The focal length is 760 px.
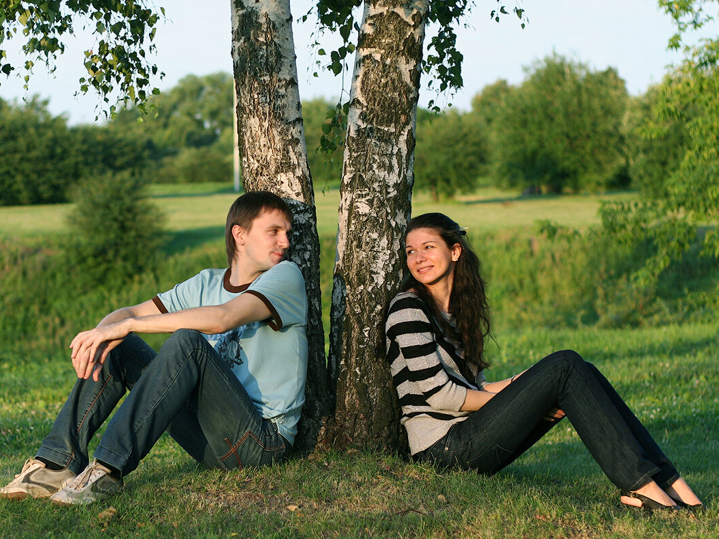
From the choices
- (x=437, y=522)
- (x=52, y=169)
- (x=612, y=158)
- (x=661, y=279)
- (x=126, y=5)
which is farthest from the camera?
(x=612, y=158)

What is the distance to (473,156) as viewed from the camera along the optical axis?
117 ft

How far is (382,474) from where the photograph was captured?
13.1 ft

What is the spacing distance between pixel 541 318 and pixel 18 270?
12608 mm

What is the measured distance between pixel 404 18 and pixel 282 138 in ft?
3.19

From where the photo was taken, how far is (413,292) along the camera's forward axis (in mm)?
4177

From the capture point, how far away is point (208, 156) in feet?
158

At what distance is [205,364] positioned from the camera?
3.58 meters

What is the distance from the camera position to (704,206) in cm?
1107

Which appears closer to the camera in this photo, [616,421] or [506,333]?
[616,421]

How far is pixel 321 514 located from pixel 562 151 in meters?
37.4

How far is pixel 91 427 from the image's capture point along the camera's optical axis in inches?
144

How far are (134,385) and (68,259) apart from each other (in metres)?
15.9

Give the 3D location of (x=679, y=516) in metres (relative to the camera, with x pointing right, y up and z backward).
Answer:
(1.48, -1.15, -3.54)

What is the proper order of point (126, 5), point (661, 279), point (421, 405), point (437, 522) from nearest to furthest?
point (437, 522) → point (421, 405) → point (126, 5) → point (661, 279)

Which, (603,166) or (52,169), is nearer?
(52,169)

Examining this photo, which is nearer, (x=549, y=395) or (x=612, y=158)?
(x=549, y=395)

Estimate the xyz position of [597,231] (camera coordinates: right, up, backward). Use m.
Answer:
(4.14, 0.67, -13.25)

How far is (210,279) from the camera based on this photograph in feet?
13.7

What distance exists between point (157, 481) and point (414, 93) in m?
2.57

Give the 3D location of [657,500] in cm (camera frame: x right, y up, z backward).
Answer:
(140, -109, -359)

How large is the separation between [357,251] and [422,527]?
165 centimetres

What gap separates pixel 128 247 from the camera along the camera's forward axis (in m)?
18.7
